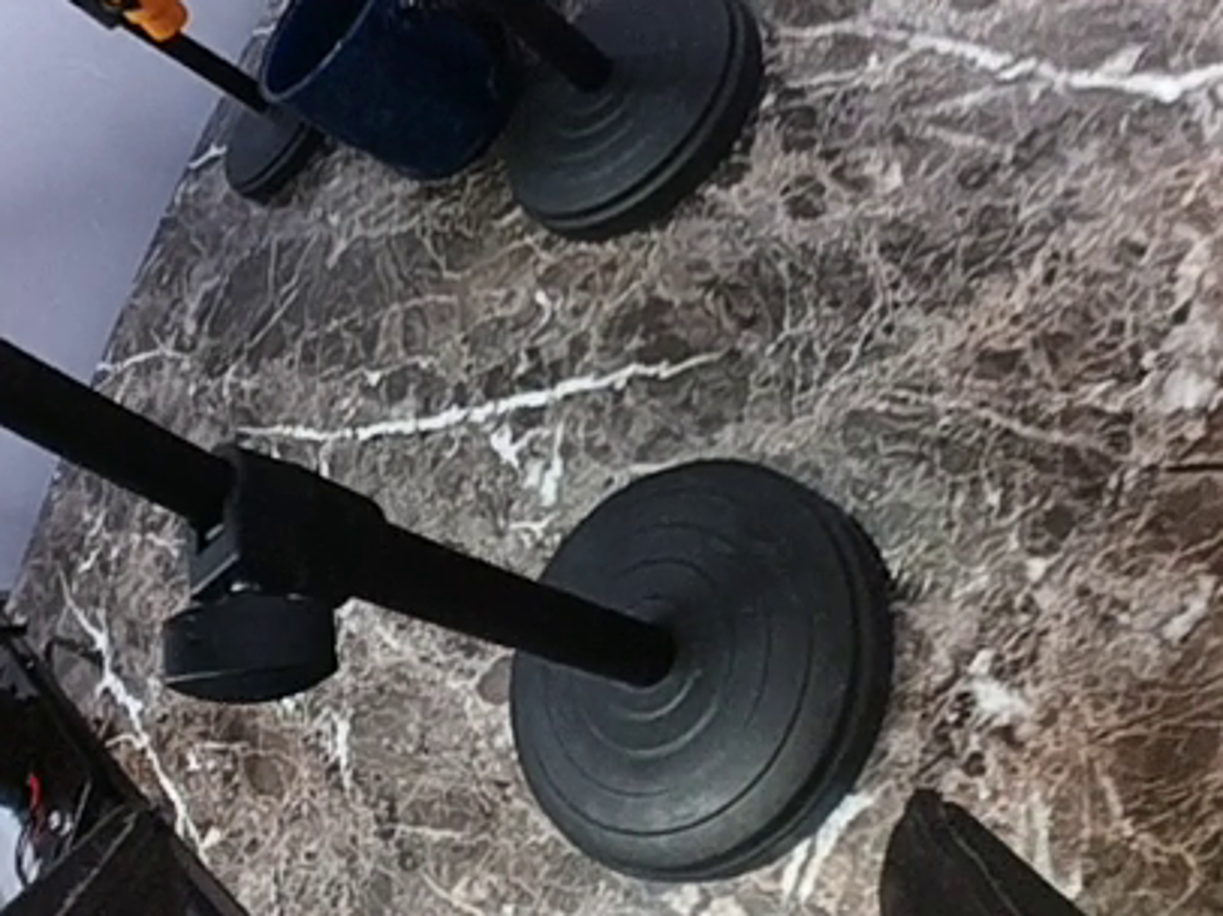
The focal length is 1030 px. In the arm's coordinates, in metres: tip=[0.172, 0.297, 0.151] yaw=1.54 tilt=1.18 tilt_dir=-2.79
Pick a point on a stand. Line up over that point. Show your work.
Stand: pixel (643, 88)
Going straight down, the gripper lands at: (999, 875)
Gap right in the picture ≈ -0.061 m
Gap up in the picture ≈ 0.254 m
Picture right, in the arm's axes = (cos(yaw), sin(yaw)) = (cos(1.54), sin(1.54)) = (0.031, 1.000)
Picture up, in the arm's axes = (-sin(yaw), cos(yaw)) = (-1.000, 0.031)
Move = gap right × picture right + gap up × picture up = -0.061 × (0.031, 1.000) + 0.254 × (-1.000, 0.031) = (-0.256, -0.053) m
New position = tip + move = (0.172, 0.297) + (-0.256, -0.053) = (-0.084, 0.244) m
Length of the move = √((-0.256)² + (-0.053)²) = 0.261 m
Already lined up (within 0.02 m)? 0.261 ≥ 0.02, so no
